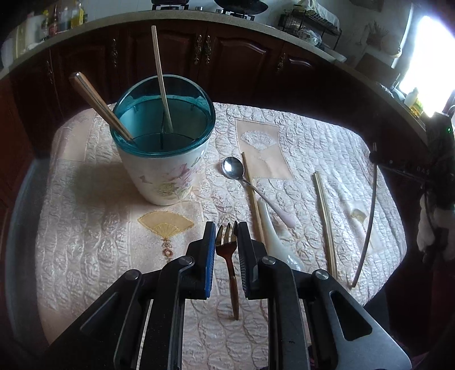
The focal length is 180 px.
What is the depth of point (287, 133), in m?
0.375
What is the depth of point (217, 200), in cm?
26.4
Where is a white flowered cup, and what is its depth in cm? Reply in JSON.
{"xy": [161, 161], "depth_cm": 15.5}
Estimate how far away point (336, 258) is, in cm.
23.7
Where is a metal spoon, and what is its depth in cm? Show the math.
Location: (233, 168)
Opposite edges: (223, 159), (293, 228)
Size in pixels = sqrt((293 - 223)^2 + (228 - 159)^2) = 98 px
Real size ≈ 16.8 cm
Depth = focal length * real size / size in pixels = 180 * 16.8 / 98 = 30.9 cm
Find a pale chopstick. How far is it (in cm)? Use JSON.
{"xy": [160, 80], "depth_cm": 18.3}
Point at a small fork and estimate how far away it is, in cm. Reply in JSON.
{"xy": [225, 249], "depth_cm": 11.8}
